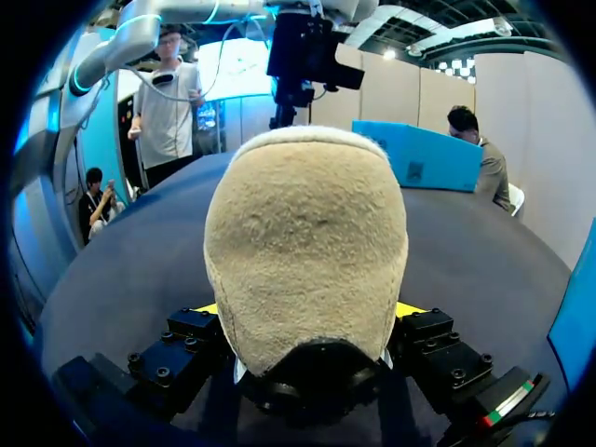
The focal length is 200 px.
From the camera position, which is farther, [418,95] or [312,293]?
[418,95]

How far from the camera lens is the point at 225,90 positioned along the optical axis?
4.486ft

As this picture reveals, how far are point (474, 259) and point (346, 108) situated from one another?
84.10 inches

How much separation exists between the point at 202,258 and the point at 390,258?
18.9cm

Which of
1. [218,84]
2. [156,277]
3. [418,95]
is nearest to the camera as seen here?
[156,277]

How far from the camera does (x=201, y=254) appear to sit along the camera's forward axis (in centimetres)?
19.0

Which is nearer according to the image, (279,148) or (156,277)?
(279,148)

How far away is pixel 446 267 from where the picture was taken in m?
0.174

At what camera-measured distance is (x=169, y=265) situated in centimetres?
16.9

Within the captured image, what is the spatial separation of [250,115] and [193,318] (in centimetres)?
214.6

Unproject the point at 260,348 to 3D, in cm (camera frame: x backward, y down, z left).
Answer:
(-6.0, 4.4, 1.8)

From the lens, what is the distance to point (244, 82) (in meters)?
1.365

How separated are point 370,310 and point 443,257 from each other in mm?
185

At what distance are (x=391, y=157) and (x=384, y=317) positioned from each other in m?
0.438

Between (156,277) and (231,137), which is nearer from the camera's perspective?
(156,277)

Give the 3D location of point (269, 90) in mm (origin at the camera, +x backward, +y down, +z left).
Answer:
(-1468, -1285, 386)

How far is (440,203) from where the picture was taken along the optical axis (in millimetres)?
333

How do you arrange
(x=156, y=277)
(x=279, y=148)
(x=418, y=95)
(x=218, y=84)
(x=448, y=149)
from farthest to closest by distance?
(x=418, y=95)
(x=218, y=84)
(x=448, y=149)
(x=156, y=277)
(x=279, y=148)

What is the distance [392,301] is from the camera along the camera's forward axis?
2.59 inches

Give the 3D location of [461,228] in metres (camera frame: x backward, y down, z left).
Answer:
(-0.248, -0.001, -0.241)

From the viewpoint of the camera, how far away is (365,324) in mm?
61

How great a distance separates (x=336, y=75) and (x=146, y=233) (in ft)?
1.093

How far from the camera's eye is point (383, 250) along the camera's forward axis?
6.1 centimetres
